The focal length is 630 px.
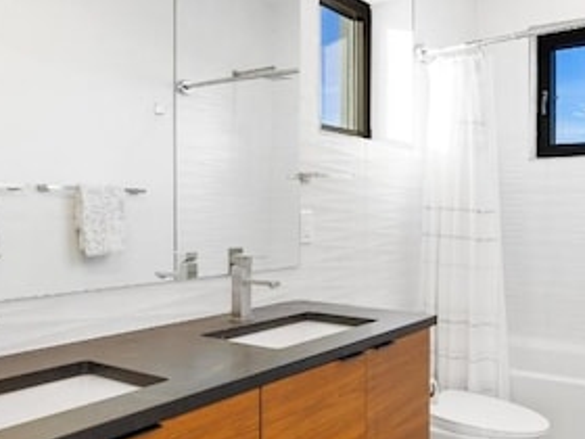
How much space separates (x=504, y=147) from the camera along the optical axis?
3.16m

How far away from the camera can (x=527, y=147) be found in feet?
10.1

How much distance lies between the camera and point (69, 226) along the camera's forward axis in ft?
5.12

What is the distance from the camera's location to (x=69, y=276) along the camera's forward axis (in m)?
1.56

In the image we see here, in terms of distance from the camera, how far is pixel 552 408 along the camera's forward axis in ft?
8.78

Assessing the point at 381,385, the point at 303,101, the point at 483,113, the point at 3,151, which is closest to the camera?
the point at 3,151

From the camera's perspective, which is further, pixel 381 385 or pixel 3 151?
pixel 381 385

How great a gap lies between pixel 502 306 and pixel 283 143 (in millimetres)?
1291

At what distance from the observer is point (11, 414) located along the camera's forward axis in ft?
4.10

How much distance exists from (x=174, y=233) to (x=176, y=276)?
12 cm

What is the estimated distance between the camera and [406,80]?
2.82 metres

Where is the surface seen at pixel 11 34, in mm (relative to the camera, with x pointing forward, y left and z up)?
(1460, 611, 406)

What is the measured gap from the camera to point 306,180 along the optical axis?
7.37ft

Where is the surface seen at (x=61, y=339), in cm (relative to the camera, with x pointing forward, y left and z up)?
(154, 54, -28)

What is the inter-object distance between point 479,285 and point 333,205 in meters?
0.82

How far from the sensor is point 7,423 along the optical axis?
1.24 metres

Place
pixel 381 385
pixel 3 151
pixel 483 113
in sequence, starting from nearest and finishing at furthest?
pixel 3 151
pixel 381 385
pixel 483 113

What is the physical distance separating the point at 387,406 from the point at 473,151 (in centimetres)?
140

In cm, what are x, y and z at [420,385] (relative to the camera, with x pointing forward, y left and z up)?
(192, -40, -52)

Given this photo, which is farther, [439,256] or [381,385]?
[439,256]

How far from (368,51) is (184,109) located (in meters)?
1.20

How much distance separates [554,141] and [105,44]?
2.27 m
